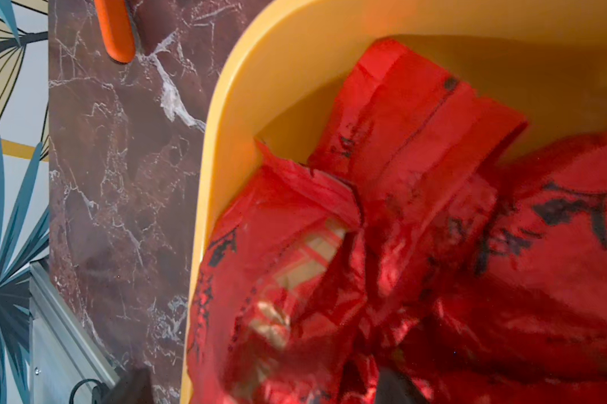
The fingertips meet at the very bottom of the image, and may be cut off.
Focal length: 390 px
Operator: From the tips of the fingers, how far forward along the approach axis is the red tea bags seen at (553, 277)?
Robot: 8 millimeters
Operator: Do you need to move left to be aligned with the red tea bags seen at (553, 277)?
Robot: nope
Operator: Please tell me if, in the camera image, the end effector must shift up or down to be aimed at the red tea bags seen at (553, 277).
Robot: up
